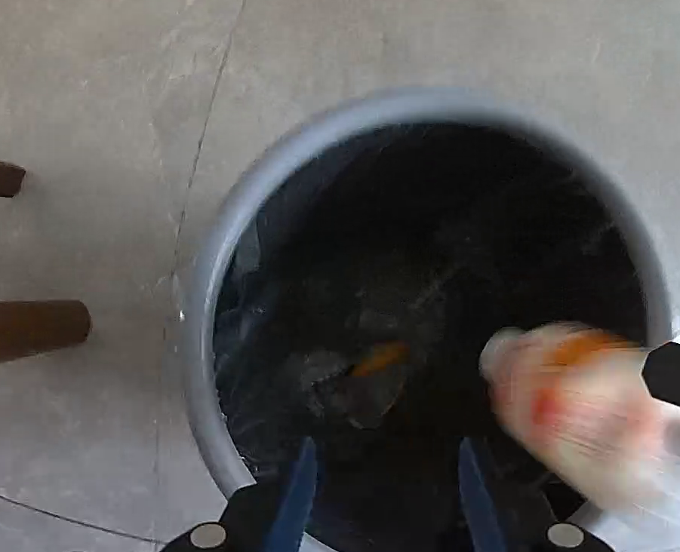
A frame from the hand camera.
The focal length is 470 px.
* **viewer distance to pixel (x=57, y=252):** 457 mm
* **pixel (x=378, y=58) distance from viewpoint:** 514 mm
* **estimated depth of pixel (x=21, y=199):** 461 mm
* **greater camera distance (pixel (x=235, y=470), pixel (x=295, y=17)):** Pixel (x=295, y=17)
